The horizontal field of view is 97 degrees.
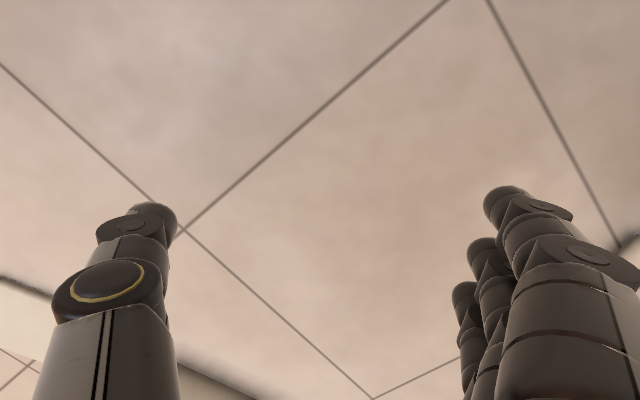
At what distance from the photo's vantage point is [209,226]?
0.317m

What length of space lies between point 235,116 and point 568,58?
0.298 meters

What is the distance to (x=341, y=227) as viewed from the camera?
1.023ft

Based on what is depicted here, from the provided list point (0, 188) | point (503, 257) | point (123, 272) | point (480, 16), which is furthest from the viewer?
point (0, 188)

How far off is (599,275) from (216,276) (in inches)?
13.52

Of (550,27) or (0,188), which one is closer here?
(550,27)

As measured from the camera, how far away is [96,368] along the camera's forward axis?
6.4 cm

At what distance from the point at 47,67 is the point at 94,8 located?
74 mm

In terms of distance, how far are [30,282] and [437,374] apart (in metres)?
0.546

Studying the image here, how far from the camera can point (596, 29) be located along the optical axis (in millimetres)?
234

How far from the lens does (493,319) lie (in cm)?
10.6

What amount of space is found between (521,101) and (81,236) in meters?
0.483

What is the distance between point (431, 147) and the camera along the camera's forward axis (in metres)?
0.275

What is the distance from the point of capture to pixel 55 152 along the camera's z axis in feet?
0.956

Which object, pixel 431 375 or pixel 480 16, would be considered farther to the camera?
pixel 431 375

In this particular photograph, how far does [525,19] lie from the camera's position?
23.3 centimetres

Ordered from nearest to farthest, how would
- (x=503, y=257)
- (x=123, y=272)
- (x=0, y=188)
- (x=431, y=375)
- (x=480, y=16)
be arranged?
(x=123, y=272) < (x=503, y=257) < (x=480, y=16) < (x=0, y=188) < (x=431, y=375)

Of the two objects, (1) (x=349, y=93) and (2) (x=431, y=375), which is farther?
(2) (x=431, y=375)

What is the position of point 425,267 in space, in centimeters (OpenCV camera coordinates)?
(12.2, 7.8, 32.7)

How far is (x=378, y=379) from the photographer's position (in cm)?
40.0

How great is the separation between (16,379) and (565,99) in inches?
31.09

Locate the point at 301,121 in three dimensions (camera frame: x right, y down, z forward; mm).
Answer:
(-18, -75, 271)

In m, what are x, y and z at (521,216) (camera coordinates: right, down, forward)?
(0.079, 0.006, 0.111)
